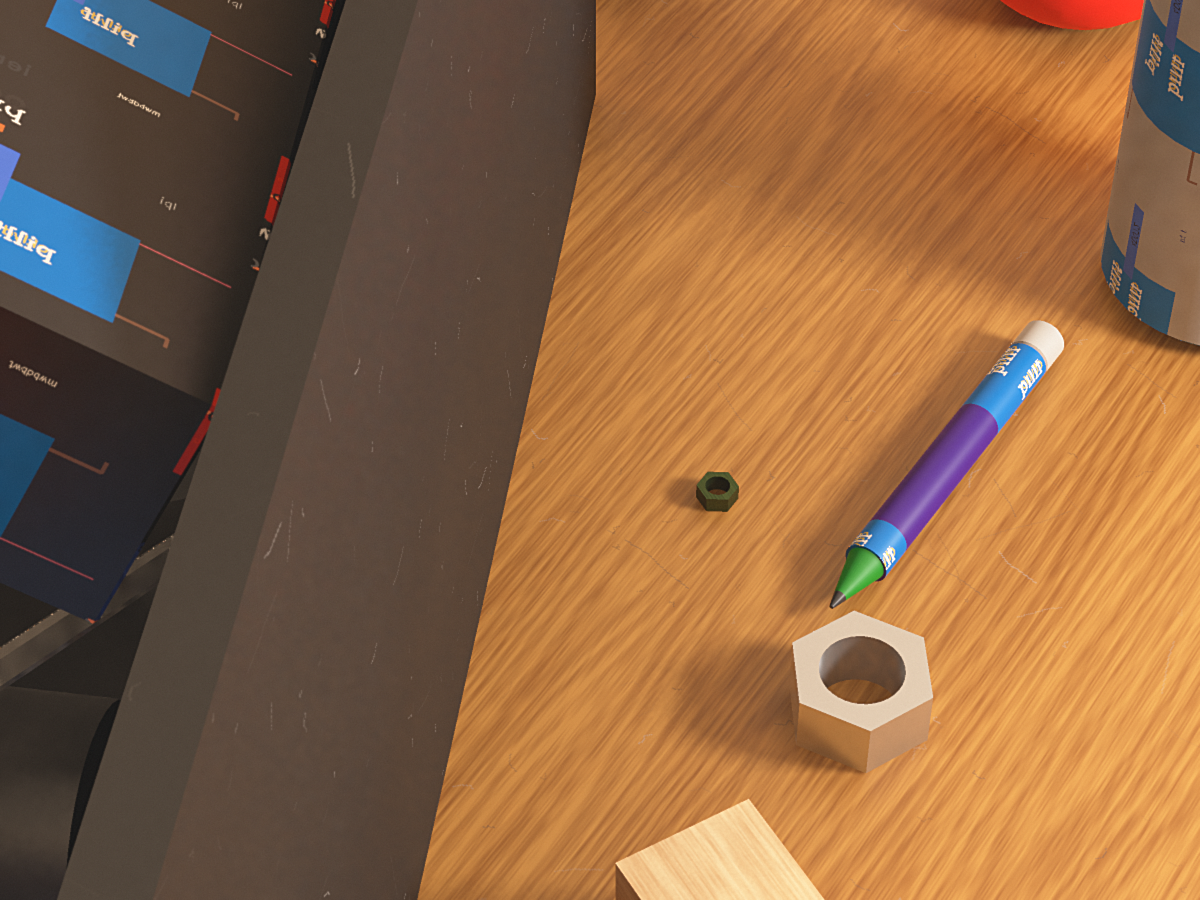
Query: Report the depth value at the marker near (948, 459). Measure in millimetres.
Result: around 761 mm
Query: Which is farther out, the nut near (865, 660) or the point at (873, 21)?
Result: the point at (873, 21)
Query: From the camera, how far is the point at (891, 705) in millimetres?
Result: around 700 mm
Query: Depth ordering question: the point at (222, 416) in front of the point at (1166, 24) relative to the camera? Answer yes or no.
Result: yes
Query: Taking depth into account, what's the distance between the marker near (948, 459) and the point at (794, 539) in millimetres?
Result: around 45 mm
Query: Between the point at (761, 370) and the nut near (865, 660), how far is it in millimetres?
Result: around 110 mm
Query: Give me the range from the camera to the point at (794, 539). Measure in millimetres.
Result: around 758 mm
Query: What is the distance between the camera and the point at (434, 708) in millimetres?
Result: around 678 mm
